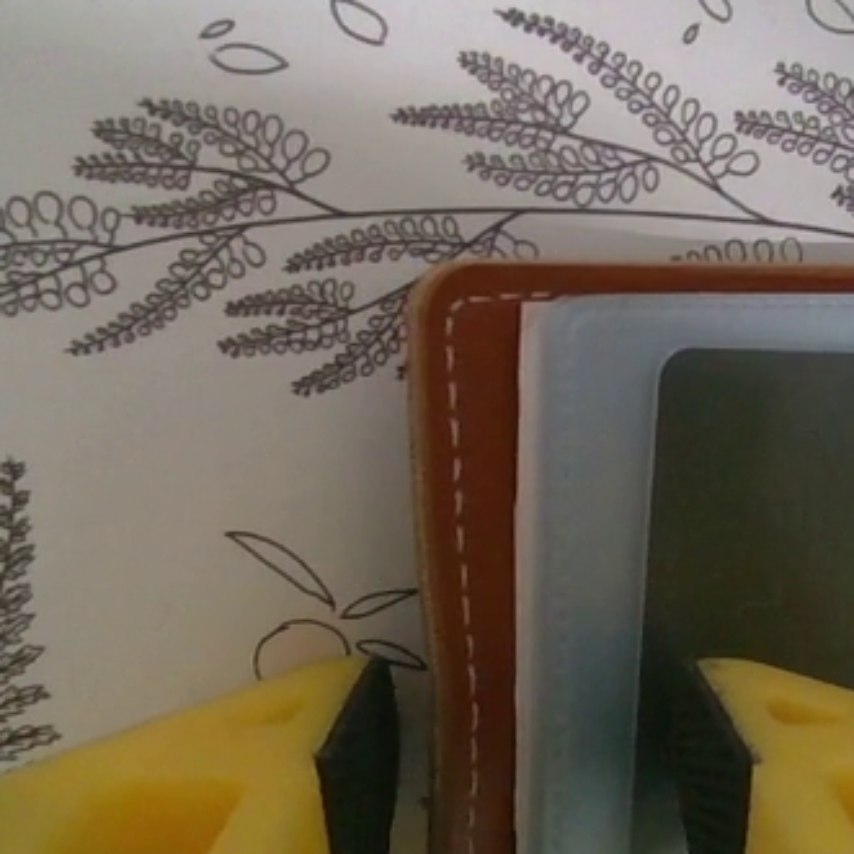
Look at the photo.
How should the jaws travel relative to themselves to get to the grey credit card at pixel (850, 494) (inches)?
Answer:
You'd move 1.2 inches right, 0.6 inches up and 0.4 inches forward.
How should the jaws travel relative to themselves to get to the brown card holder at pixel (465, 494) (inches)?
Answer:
You'd move 0.3 inches left, 0.9 inches up and 0.1 inches forward.
